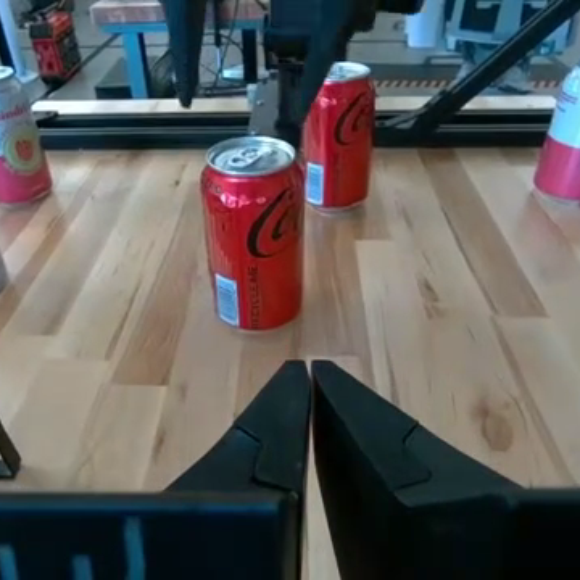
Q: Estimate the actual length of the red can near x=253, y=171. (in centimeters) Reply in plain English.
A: Approximately 13 centimeters.
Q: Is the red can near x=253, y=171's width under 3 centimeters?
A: nope
